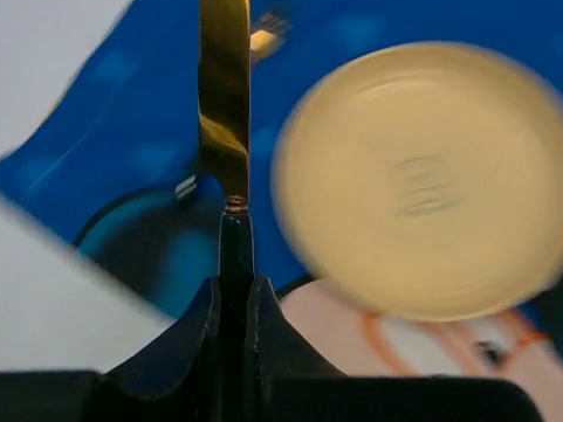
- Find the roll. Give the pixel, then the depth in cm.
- I can't spot any roll.
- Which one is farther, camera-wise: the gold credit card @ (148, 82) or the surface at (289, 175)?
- No gold credit card in view, so I can't say.
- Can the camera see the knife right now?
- yes
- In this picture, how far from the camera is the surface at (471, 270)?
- 31.5 centimeters
